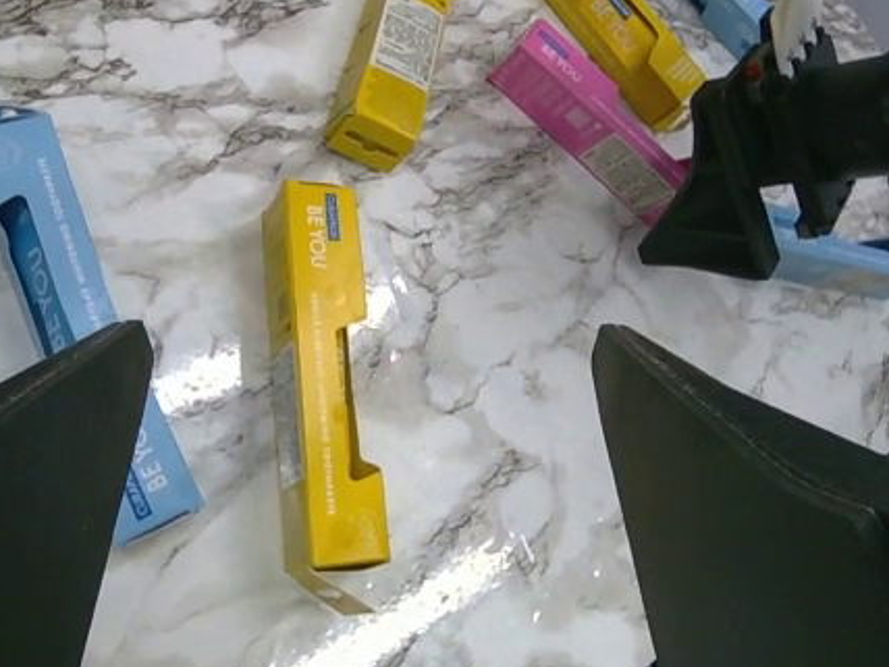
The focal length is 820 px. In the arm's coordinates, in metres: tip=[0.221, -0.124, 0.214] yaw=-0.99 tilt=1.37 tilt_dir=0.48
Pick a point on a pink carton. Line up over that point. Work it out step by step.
Pink carton: pixel (547, 75)
Where the gripper would land: (168, 488)
Error right in the picture ≈ 0.183 m
Error up in the picture ≈ 0.242 m
Picture right, in the arm's axes = (cos(yaw), sin(yaw)) = (cos(-0.99), sin(-0.99)) = (0.549, -0.836)
Picture up, in the arm's axes = (-sin(yaw), cos(yaw)) = (0.836, 0.549)
Move = error right × picture right + error up × picture up = 0.183 × (0.549, -0.836) + 0.242 × (0.836, 0.549) = (0.303, -0.020) m
Target = tip + move = (0.221, -0.124) + (0.303, -0.020) = (0.524, -0.144) m
Length of the move = √(0.303² + (-0.020)²) = 0.304 m
Lined up before moving (within 0.02 m)? 0.304 ≥ 0.02, so no
